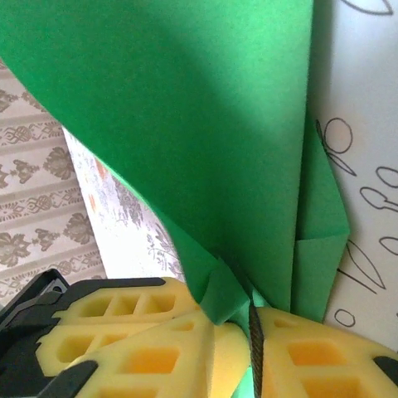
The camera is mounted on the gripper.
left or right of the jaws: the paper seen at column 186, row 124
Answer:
Left
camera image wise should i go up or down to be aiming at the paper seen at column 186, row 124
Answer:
Up
